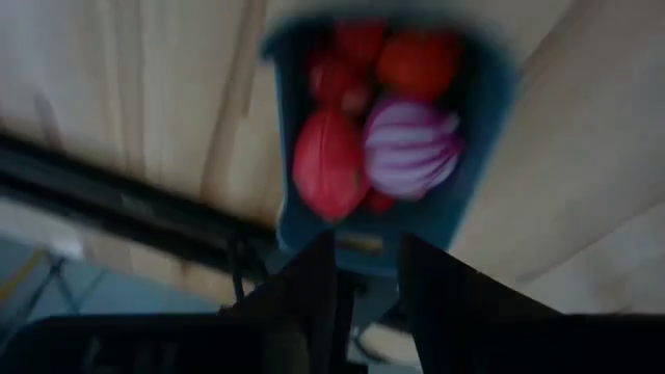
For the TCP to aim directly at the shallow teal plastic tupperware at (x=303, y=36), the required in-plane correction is 2.6 cm left and 7.1 cm up.
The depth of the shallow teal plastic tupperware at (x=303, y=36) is 17.3 cm.
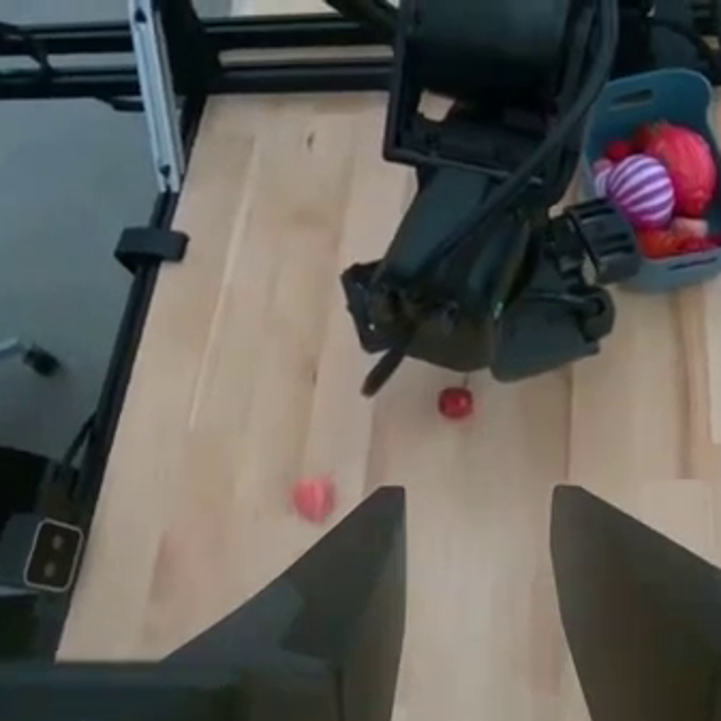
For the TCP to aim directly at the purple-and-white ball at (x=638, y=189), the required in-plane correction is 13.8 cm right and 1.9 cm up.
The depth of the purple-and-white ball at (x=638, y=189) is 47.5 cm.
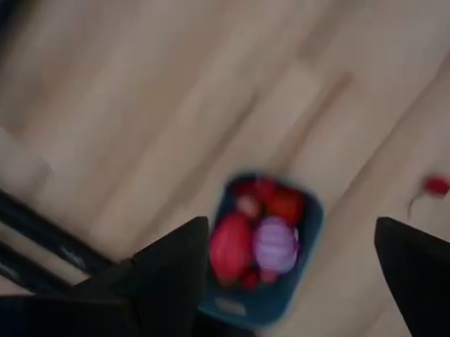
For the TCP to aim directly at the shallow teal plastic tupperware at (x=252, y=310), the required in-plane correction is 2.3 cm left and 19.5 cm down.
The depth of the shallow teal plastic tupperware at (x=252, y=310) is 34.4 cm.
